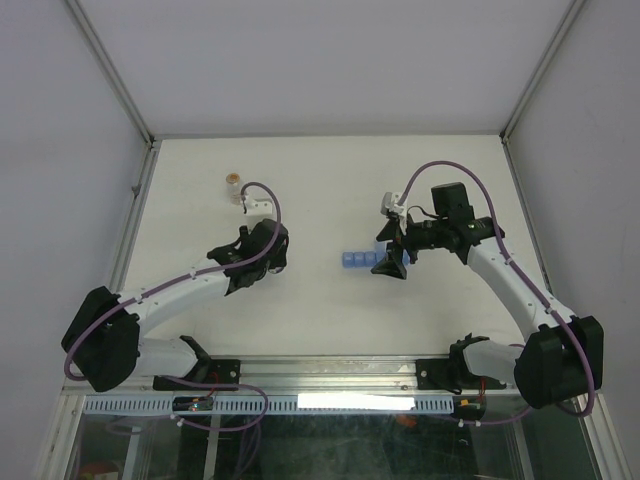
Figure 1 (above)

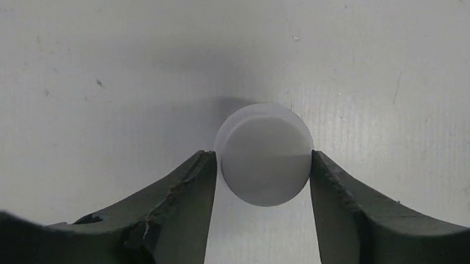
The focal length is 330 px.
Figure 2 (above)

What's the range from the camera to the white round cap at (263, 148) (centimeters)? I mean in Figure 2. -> 14.2 centimeters
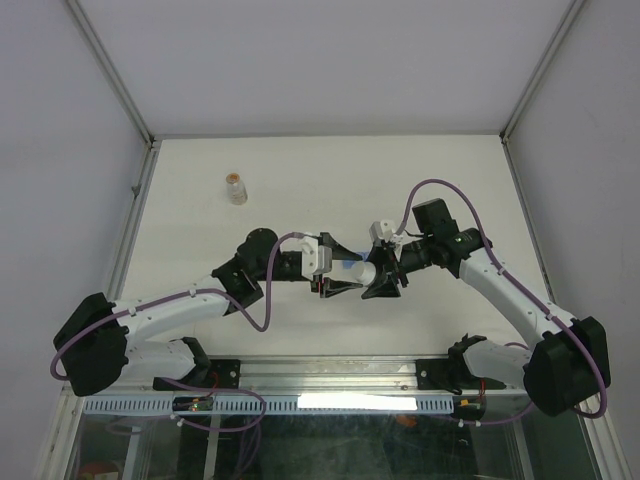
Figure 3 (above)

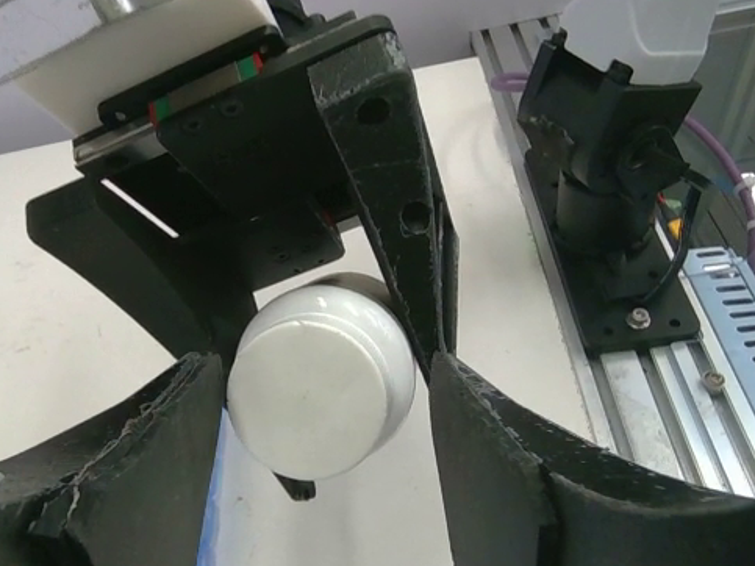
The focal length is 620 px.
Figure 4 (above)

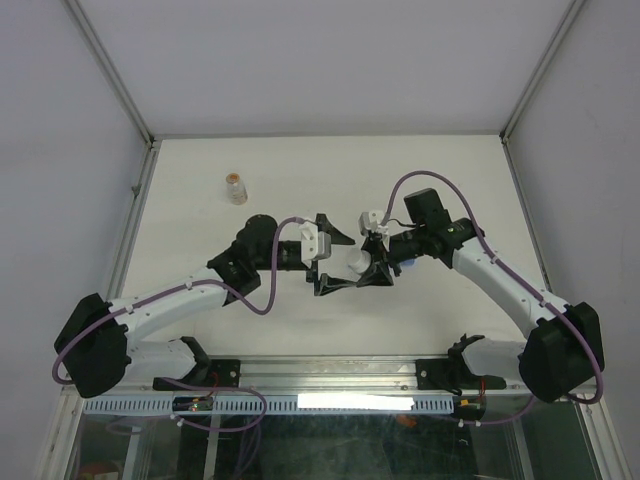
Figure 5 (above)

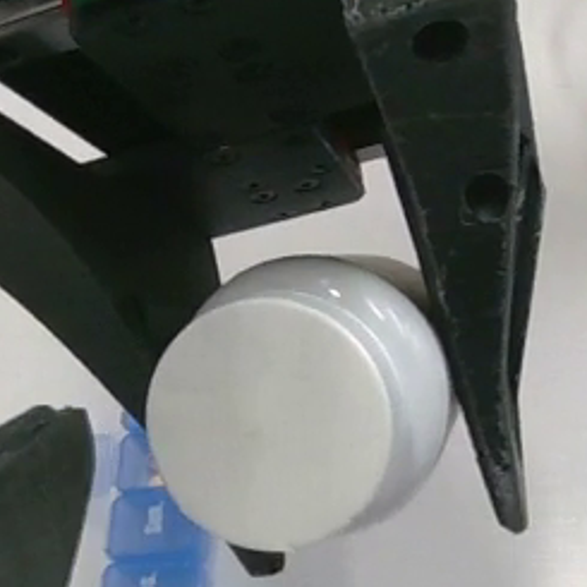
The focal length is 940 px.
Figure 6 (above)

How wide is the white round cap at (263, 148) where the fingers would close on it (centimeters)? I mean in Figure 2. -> 4.2 centimeters
